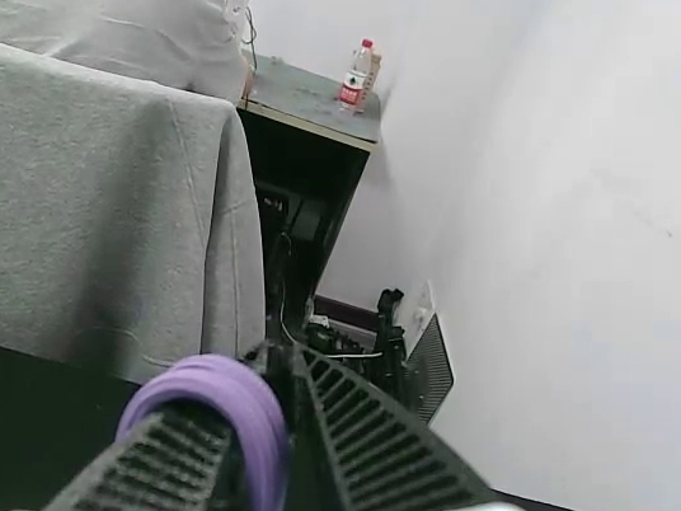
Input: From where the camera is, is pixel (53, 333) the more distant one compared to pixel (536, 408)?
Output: No.
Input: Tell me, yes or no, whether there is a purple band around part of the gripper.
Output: Yes, there is.
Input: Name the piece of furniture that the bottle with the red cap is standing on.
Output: A desk or table
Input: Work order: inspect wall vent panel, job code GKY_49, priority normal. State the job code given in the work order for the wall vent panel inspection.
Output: The job code is GKY_49.
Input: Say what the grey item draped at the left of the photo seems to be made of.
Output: Fabric
